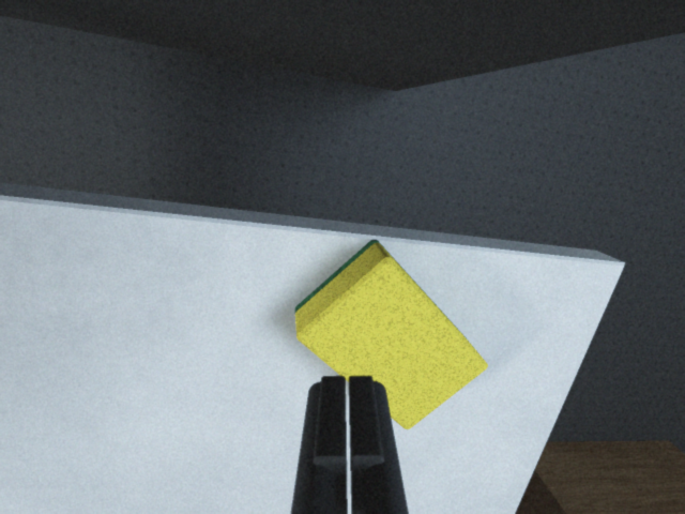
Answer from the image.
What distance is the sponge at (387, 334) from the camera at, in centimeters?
21.1 centimeters

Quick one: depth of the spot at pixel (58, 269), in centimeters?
20.3 centimeters

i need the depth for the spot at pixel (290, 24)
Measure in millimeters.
404 millimeters

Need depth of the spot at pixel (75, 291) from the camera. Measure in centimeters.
20.9 centimeters

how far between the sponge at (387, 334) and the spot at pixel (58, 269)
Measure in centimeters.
18.6 centimeters

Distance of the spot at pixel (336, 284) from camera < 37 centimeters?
Yep

